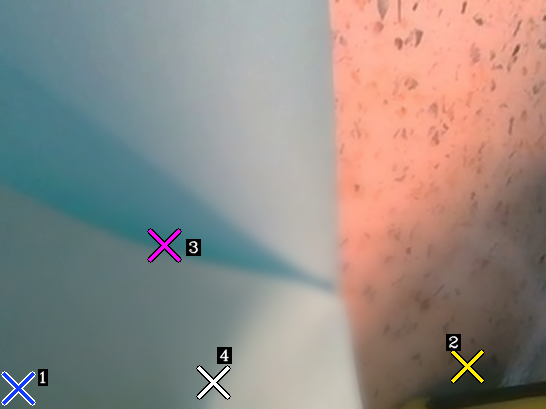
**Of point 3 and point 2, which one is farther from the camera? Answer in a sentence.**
Of the pair point 2 and point 3, the one farther out is point 2.

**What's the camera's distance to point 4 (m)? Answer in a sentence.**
The distance between the lens and point 4 is 0.086 meters.

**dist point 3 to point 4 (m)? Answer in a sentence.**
distance from point 3 to point 4 is roughly 0.022 meters

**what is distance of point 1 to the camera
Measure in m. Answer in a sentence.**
The camera sees point 1 at a depth of 0.068 meters.

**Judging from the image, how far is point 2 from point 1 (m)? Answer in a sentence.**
distance from point 2 to point 1 is roughly 0.112 meters

